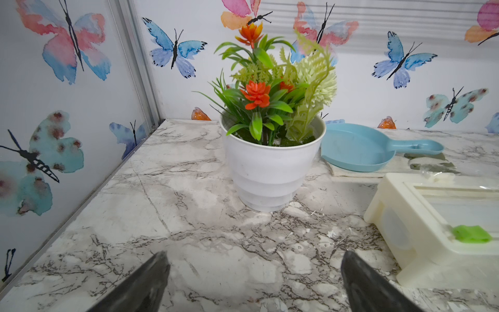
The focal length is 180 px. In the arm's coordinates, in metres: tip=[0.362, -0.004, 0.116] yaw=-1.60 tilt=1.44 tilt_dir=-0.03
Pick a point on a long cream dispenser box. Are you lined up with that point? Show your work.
Long cream dispenser box: at (421, 216)
Spot straight below the gripper: below the picture
Error right in the picture ≈ 0.161 m
Error up in the picture ≈ 0.058 m
Picture right, in the arm's axes = (cos(yaw), sin(yaw)) = (cos(-1.60), sin(-1.60)) = (-0.029, -1.000)
Picture up, in the arm's axes = (-sin(yaw), cos(yaw)) = (1.000, -0.029)
Move = error right · picture right + error up · picture up = 0.161 · (-0.029, -1.000) + 0.058 · (1.000, -0.029) = (0.053, -0.163) m
Target = tip + move = (0.362, -0.004) + (0.053, -0.163) = (0.415, -0.167) m
Distance to move = √(0.053² + (-0.163)²) = 0.171 m
Lined up (within 0.02 m)? 0.171 ≥ 0.02, so no
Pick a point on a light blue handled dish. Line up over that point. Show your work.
Light blue handled dish: at (359, 147)
Spot straight below the gripper: below the picture
Error right in the picture ≈ 0.233 m
Error up in the picture ≈ 0.273 m
Picture right, in the arm's axes = (cos(yaw), sin(yaw)) = (cos(-1.60), sin(-1.60)) = (-0.029, -1.000)
Picture up, in the arm's axes = (-sin(yaw), cos(yaw)) = (1.000, -0.029)
Move = error right · picture right + error up · picture up = 0.233 · (-0.029, -1.000) + 0.273 · (1.000, -0.029) = (0.266, -0.241) m
Target = tip + move = (0.362, -0.004) + (0.266, -0.241) = (0.628, -0.245) m
Distance to move = √(0.266² + (-0.241)²) = 0.359 m
Lined up before the move (within 0.02 m)? 0.359 ≥ 0.02, so no
